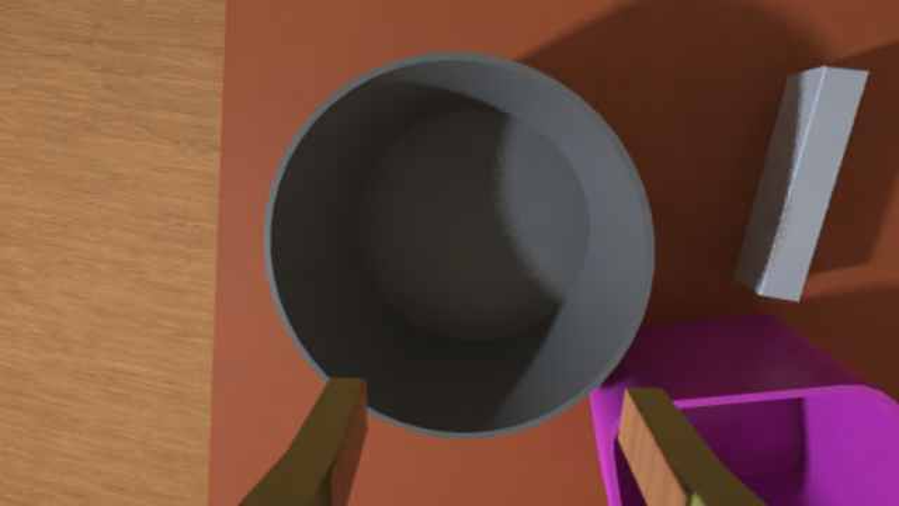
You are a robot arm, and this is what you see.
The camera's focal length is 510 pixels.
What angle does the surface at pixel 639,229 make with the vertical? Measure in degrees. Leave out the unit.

9

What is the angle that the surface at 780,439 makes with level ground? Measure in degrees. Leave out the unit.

0

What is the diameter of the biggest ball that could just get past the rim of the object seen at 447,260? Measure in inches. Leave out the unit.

6.9

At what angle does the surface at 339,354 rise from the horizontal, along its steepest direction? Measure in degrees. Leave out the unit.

81

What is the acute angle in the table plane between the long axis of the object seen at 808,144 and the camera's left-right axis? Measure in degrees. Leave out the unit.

82

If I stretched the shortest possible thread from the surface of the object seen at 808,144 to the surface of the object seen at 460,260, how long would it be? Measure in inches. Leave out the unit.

2.9

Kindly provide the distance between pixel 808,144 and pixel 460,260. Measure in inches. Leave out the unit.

7.5

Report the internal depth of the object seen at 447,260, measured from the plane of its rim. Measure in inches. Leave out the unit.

3.3

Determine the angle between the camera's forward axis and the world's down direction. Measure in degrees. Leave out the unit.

15

